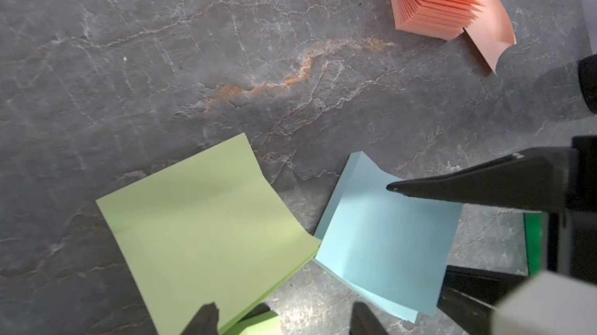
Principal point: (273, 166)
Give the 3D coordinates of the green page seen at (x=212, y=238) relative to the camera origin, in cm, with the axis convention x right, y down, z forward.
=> (-3.1, 3.2, 12.8)
